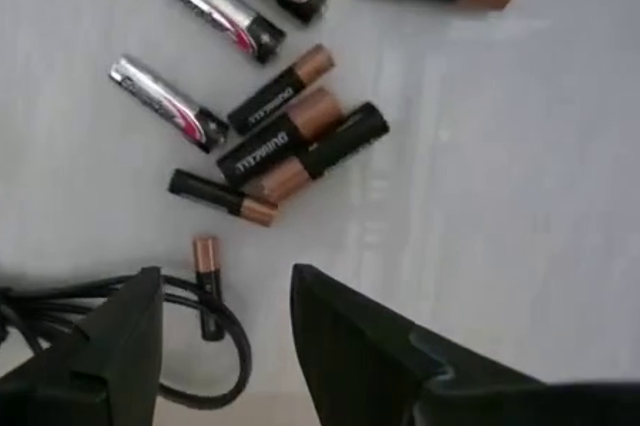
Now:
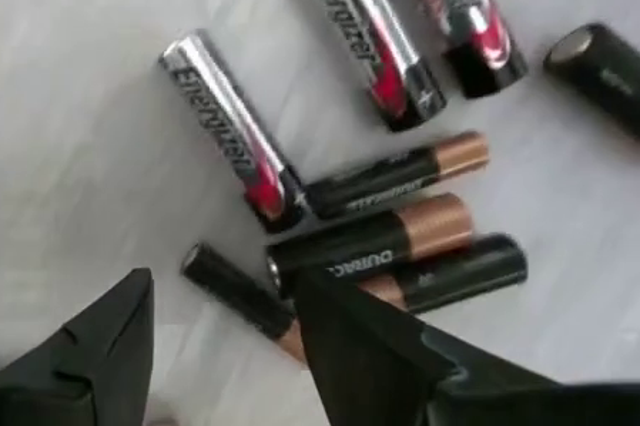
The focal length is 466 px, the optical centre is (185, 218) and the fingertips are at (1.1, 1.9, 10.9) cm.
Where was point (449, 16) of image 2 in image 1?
out of view
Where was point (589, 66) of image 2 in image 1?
out of view
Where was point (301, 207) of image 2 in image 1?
[218, 132]
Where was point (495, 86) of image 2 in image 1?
[314, 10]
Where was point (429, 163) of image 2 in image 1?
[291, 77]
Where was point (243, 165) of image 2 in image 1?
[177, 122]
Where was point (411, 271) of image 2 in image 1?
[305, 147]
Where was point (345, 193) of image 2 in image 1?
[245, 113]
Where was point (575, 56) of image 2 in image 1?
out of view
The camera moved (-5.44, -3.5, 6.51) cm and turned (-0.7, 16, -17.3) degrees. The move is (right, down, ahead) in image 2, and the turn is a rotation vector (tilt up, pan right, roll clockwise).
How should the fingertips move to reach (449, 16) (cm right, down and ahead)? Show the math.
Match in image 1: out of view, so can't triangulate
Estimated depth ≈ 10.5 cm
Right of the camera = (x - centre x) · depth / focal length = (449 - 185) · 10.5 / 466 = 5.9 cm
Down from the camera = (y - centre y) · depth / focal length = (16 - 218) · 10.5 / 466 = -4.6 cm
From the fingertips = (right, down, depth) - fingertips = (5.9, -4.6, 10.5) - (1.1, 1.9, 10.9) = (4.8, -6.5, -0.4) cm
Between the fingers? no
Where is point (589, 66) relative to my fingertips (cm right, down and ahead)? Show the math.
Match in image 1: out of view, so can't triangulate
Estimated depth ≈ 10.9 cm
Right of the camera ≈ 9.6 cm
Down from the camera ≈ -3.6 cm
From the fingertips = (right, down, depth) - fingertips = (9.6, -3.6, 10.9) - (1.1, 1.9, 10.9) = (8.5, -5.5, 0.0) cm
Between the fingers? no
